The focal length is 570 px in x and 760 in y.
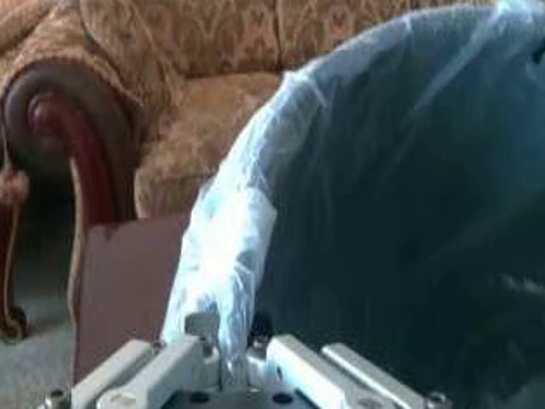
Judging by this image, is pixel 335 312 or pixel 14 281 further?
pixel 14 281

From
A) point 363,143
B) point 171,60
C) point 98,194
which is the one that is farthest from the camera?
point 171,60

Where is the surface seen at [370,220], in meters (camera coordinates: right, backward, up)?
(0.045, -0.282, -0.005)

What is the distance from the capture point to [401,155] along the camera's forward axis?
277 millimetres

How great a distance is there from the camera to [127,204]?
4.979 feet

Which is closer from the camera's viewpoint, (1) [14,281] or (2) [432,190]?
(2) [432,190]

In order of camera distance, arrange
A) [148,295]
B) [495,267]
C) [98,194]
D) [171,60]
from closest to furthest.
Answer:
1. [495,267]
2. [148,295]
3. [98,194]
4. [171,60]

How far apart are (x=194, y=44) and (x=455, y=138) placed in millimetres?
1805

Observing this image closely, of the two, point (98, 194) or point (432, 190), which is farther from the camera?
point (98, 194)

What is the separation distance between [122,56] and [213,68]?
544 millimetres

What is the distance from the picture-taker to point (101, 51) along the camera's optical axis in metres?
1.519

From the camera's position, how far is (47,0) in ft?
6.173

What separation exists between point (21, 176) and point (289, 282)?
1.368 m

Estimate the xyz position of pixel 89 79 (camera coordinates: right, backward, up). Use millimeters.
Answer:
(-479, -1408, 246)

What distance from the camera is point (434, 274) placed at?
0.308m

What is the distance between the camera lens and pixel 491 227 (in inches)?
11.83

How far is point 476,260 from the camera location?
307 mm

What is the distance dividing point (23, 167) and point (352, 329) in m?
1.354

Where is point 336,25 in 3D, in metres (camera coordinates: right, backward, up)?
(0.231, -2.116, 0.507)

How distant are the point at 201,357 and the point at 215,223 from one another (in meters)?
0.059

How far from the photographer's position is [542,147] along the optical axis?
282 mm

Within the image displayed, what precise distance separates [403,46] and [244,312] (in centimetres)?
12.3

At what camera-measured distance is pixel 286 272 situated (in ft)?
0.827
